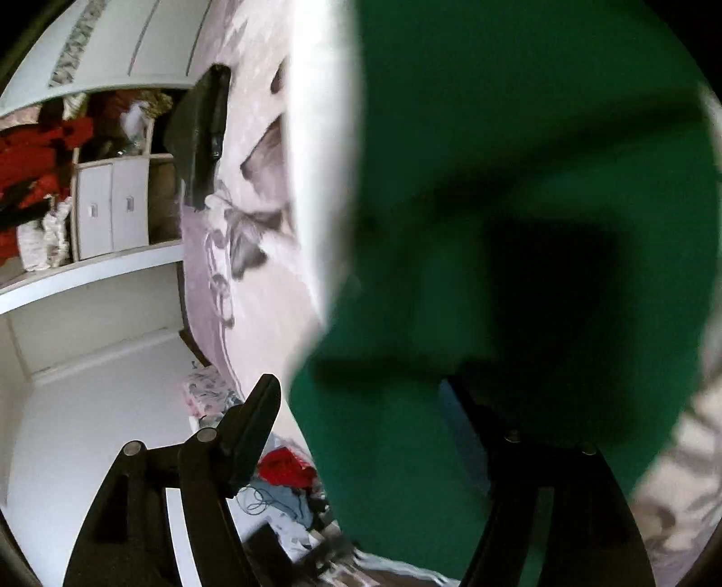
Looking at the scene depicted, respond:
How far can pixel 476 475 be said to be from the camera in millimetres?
63

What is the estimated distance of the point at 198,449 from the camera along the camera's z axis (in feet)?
0.19

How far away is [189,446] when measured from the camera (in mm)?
59

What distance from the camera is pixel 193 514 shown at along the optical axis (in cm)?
3.7

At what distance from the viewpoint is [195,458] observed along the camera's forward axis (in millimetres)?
55

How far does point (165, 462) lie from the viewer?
0.06m

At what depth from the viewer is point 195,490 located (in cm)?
4.4

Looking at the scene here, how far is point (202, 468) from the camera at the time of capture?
5.2cm
